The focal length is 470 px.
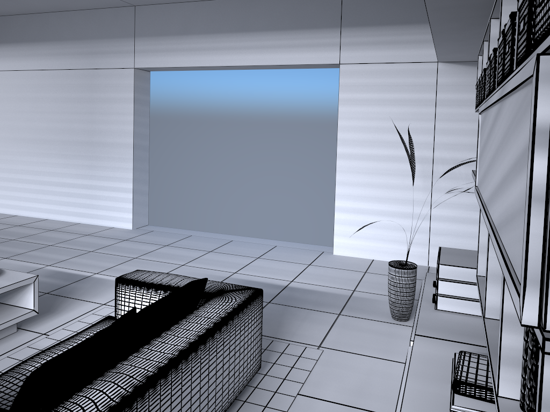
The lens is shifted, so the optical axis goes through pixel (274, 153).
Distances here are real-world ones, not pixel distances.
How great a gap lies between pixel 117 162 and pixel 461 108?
14.7ft

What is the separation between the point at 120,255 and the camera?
5.27 m

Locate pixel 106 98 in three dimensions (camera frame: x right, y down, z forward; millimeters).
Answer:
(-2352, -769, 6611)

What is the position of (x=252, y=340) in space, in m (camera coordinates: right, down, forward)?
(-0.13, 1.03, 2.60)

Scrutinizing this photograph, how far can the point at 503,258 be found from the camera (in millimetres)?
973

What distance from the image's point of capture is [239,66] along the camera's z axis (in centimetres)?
595

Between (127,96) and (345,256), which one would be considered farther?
(127,96)

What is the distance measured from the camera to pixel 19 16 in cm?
711

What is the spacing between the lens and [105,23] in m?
6.56

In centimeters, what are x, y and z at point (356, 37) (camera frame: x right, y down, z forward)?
(93, -131, 535)

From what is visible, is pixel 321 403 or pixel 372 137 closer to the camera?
pixel 321 403

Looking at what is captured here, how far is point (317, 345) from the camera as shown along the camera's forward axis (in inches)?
127

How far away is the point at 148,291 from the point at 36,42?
5653 millimetres

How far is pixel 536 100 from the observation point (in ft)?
2.24

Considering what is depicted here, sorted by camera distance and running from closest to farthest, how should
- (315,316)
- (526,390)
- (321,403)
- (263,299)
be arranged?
(526,390) < (321,403) < (315,316) < (263,299)

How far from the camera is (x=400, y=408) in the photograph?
176 cm

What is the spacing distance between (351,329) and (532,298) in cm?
301

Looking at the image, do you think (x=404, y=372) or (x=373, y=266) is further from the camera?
(x=373, y=266)

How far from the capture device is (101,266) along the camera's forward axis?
486 cm

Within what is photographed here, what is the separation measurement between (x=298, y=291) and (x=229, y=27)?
11.0ft

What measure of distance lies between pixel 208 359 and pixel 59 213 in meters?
5.67

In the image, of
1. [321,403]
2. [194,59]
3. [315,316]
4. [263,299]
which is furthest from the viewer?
[194,59]

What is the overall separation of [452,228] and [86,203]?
494cm
